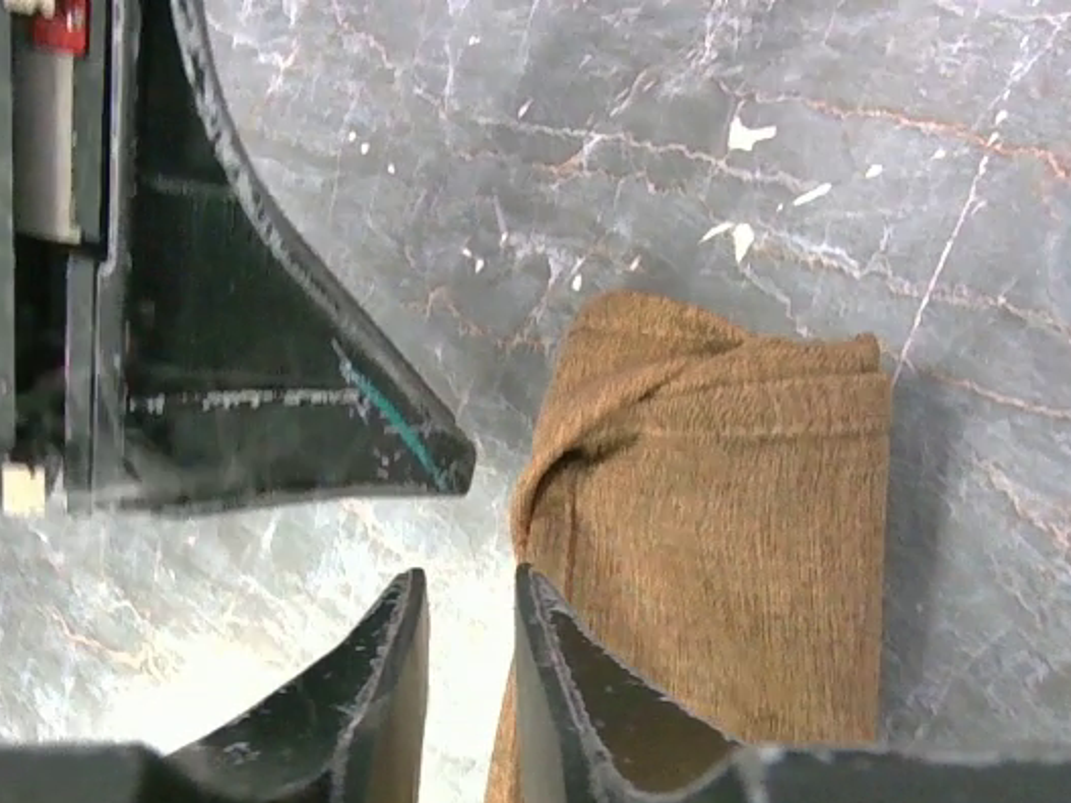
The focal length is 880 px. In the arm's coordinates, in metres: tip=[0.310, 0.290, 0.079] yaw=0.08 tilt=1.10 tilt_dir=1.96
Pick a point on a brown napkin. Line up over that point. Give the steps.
Brown napkin: at (702, 482)
Spot straight below the gripper: (593, 591)
Offset right in the image ≈ 0.027 m
Offset up in the image ≈ 0.021 m
Image right, in the arm's axes = (cos(yaw), sin(yaw)) = (cos(0.08), sin(0.08)) = (0.997, 0.080)
Image up, in the arm's axes = (-sin(yaw), cos(yaw)) = (-0.080, 0.997)
Move = offset right × image right + offset up × image up = 0.027 × (0.997, 0.080) + 0.021 × (-0.080, 0.997) = (0.025, 0.023) m
New position = tip + move = (0.310, 0.290) + (0.025, 0.023) = (0.335, 0.313) m
Length of the move = √(0.025² + 0.023²) = 0.034 m
Already lined up (within 0.02 m)? 0.034 ≥ 0.02, so no
